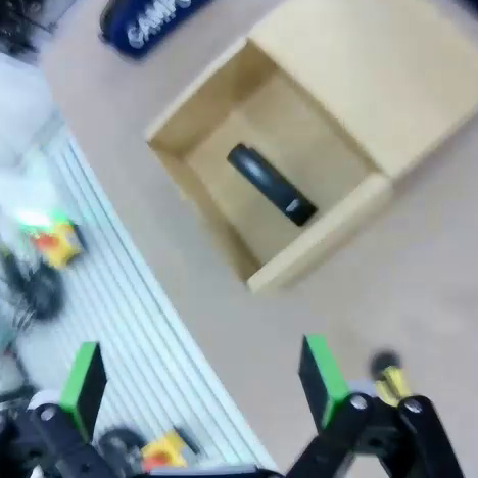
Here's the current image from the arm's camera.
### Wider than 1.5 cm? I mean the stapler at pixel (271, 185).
Yes.

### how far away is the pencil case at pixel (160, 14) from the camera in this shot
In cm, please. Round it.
51 cm.

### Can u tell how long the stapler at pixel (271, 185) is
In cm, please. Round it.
12 cm.

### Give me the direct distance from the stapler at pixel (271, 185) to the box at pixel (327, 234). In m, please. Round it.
0.10 m.

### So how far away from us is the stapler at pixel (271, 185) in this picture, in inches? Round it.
16 in.

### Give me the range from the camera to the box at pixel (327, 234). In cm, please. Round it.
34 cm.

